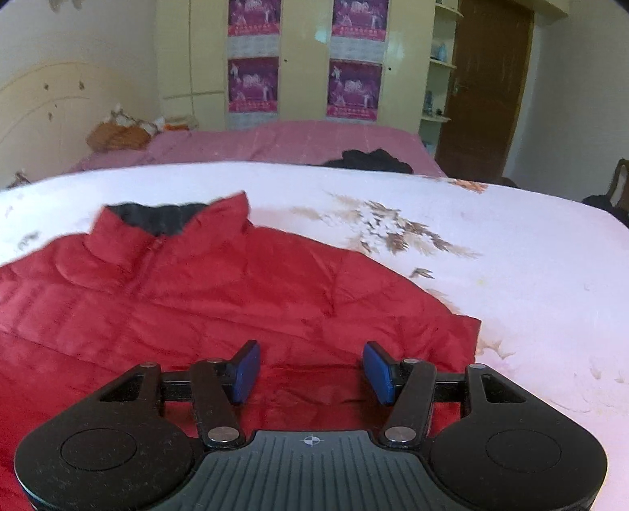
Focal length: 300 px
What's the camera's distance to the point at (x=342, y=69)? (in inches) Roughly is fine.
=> I'd estimate 73 inches.
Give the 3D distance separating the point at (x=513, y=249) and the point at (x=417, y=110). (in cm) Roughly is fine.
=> Approximately 208 centimeters.
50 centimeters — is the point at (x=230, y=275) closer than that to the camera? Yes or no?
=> Yes.
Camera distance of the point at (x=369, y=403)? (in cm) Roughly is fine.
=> Depth: 14 centimeters.
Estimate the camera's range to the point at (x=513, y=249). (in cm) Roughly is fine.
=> I'd say 31 centimeters.
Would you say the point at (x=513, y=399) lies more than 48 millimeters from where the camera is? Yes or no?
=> Yes.
